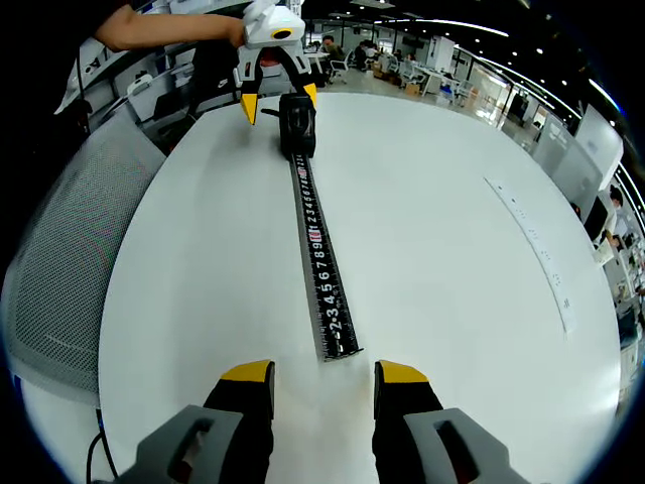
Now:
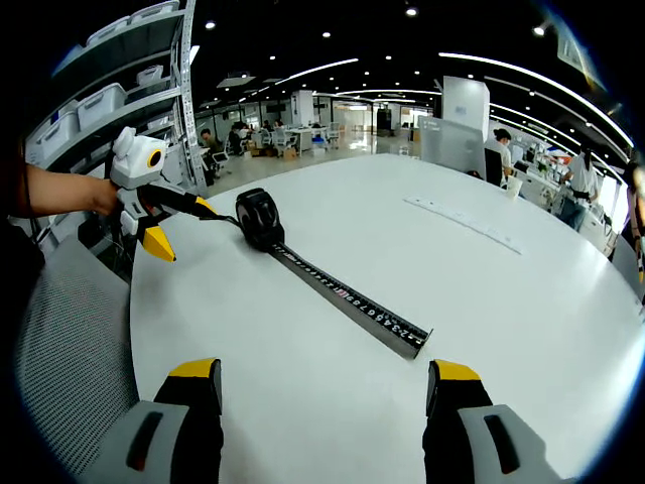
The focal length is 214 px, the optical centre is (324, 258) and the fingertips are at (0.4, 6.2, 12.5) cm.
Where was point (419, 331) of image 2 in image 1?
[351, 337]
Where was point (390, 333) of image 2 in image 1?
[319, 315]
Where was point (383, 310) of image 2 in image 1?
[338, 281]
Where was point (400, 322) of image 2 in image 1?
[343, 309]
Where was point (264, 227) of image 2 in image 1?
[292, 133]
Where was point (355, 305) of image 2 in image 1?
[314, 256]
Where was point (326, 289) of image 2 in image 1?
[303, 223]
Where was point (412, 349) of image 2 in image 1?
[326, 351]
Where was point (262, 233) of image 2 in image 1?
[289, 139]
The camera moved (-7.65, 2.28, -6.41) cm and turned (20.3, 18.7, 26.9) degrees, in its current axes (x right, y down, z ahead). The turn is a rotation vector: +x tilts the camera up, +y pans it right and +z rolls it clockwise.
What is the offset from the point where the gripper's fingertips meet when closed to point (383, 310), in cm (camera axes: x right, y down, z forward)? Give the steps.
Match in image 1: (338, 281)
Lens distortion: small
With the camera's turn undone = (338, 281) rotated by (-20.3, -18.7, -26.9) degrees = (296, 371)
Parallax in x = 296 − 383 = -87 px
Pixels from centre = 296 − 324 = -28 px
Depth = (focal length × move right − pixels from centre × move ahead) / parallax = (214 × (-7.65) − (-28) × (-6.41)) / (-87) = (-1637.1 − 179.48) / (-87) = -1816.58 / (-87) = 20.9 cm
Right of the camera ≈ 6.0 cm
Down from the camera ≈ 5.3 cm
Offset = (right, down, depth) − fingertips = (6.0, 5.3, 20.9) − (0.4, 6.2, 12.5) = (5.6, -0.9, 8.4) cm
Would closing now pinch that exact spot? no
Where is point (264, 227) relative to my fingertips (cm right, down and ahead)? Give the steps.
Match in image 1: (292, 133)
Lens distortion: too large to triangulate
Depth ≈ 29.8 cm
Right of the camera ≈ -8.7 cm
Down from the camera ≈ -4.5 cm
Offset = (right, down, depth) − fingertips = (-8.7, -4.5, 29.8) − (0.4, 6.2, 12.5) = (-9.1, -10.7, 17.3) cm
Would closing now pinch that exact spot? no
